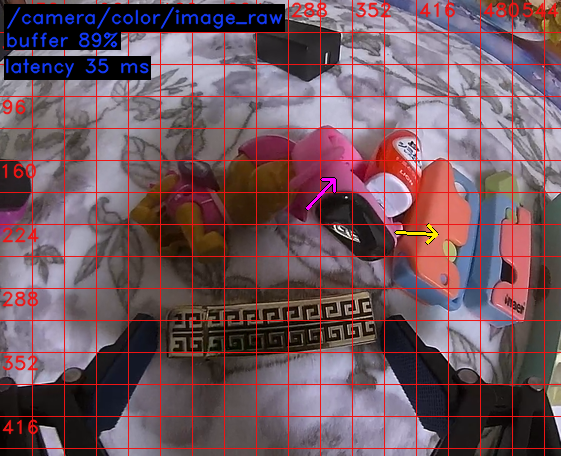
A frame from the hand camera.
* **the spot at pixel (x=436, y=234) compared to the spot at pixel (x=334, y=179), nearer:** the spot at pixel (x=334, y=179)
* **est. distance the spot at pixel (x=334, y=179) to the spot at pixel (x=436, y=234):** 6 cm
